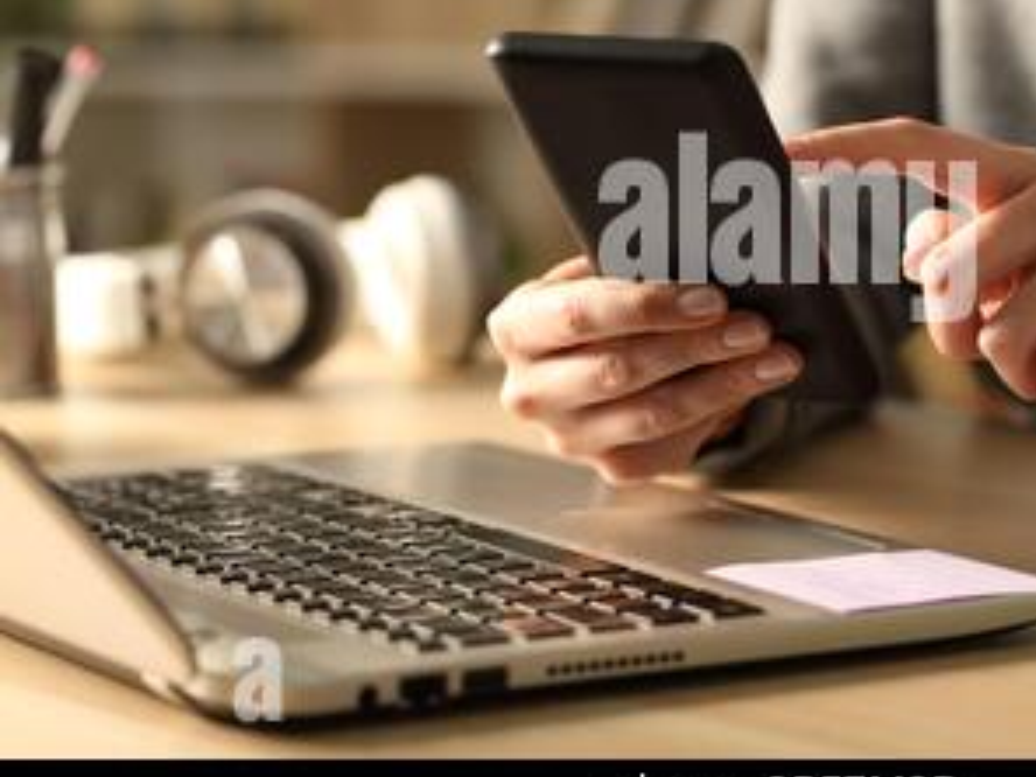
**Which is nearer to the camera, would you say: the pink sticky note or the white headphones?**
the pink sticky note

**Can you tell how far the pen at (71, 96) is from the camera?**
6.1 feet

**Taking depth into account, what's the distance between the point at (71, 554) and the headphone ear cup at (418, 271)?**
2.0 feet

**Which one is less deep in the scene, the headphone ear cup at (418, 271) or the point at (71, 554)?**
the point at (71, 554)

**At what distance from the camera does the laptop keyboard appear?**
4.5 feet

